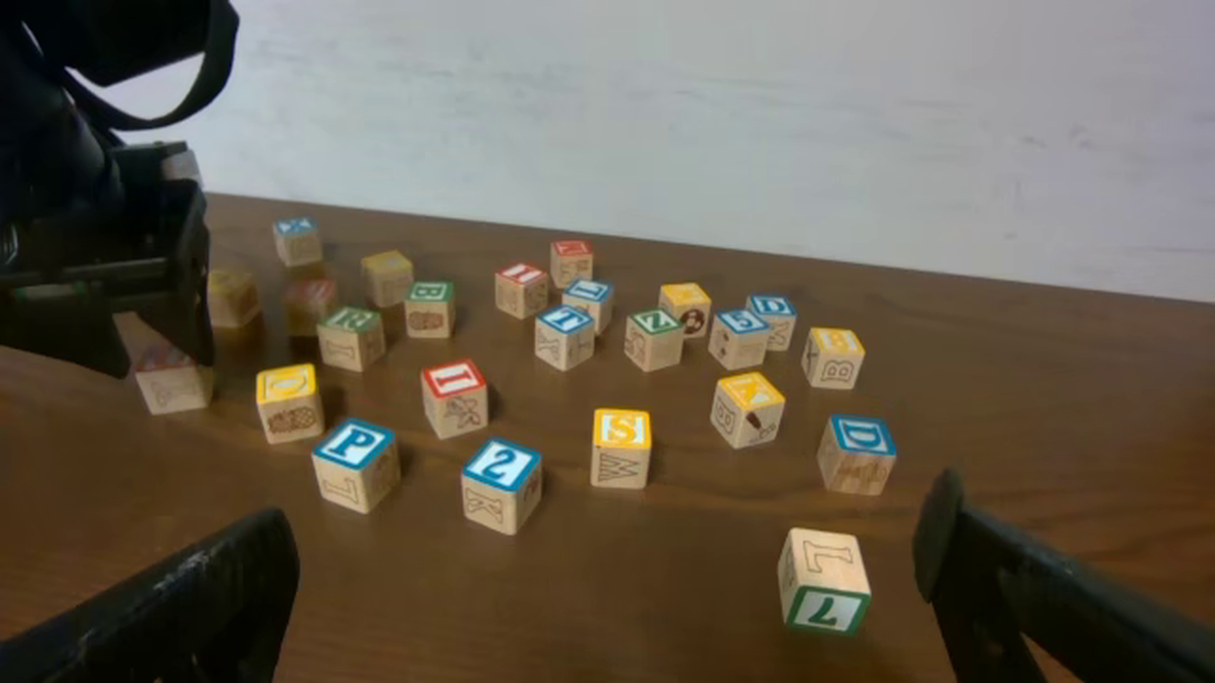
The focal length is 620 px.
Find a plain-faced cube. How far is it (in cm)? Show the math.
Position in the image: (821, 568)
Edges: (818, 631), (830, 533)
Span in pixels = sqrt((830 - 818)^2 + (631 - 533)^2) = 99 px
Actual span: about 4.2 cm
Distance = focal length * actual span / span in pixels = 620 * 4.2 / 99 = 26.3 cm
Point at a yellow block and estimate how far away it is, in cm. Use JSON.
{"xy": [285, 382], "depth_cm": 34.2}
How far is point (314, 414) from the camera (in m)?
0.342
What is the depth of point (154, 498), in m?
0.305
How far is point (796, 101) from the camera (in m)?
0.540
